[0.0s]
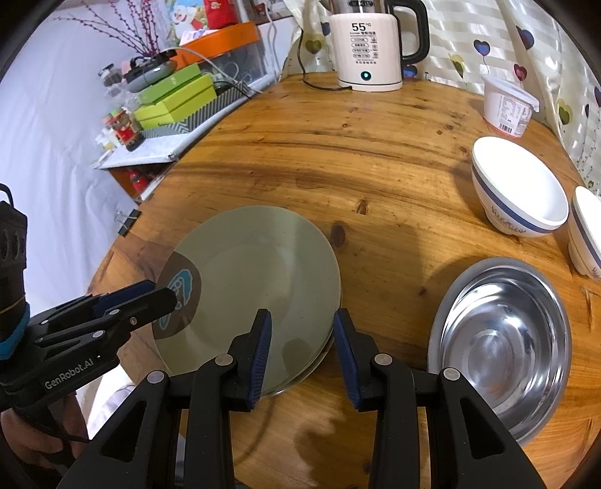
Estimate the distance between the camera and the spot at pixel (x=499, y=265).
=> 0.110 meters from the camera.
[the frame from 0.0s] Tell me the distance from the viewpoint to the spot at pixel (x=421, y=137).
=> Its depth is about 0.252 meters.
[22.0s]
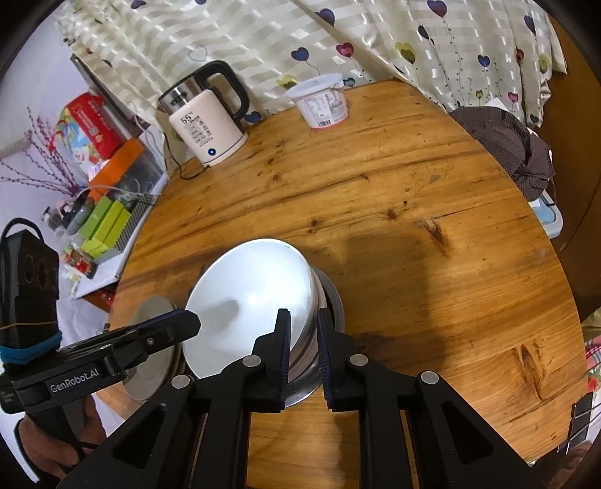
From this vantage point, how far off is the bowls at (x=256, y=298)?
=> It's roughly 0.180 meters from the lens.
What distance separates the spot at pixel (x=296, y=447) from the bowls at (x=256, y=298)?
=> Roughly 0.134 meters in a straight line.
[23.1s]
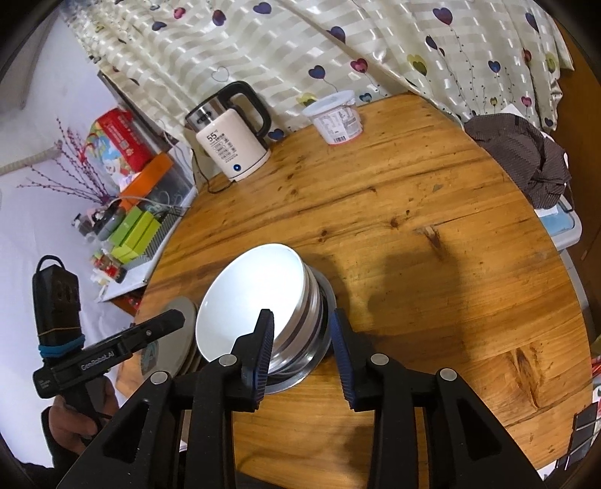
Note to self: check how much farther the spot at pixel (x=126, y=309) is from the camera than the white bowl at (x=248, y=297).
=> The gap is 0.838 meters.
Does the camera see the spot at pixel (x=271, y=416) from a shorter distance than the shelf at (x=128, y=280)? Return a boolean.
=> true
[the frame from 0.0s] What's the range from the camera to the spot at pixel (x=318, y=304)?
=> Estimated at 0.128 meters.
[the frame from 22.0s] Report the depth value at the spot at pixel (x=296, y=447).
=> About 0.142 meters from the camera.
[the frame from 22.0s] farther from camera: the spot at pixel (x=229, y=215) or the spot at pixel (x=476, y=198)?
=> The spot at pixel (x=229, y=215) is farther.
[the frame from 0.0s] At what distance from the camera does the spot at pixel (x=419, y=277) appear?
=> Around 0.162 meters.
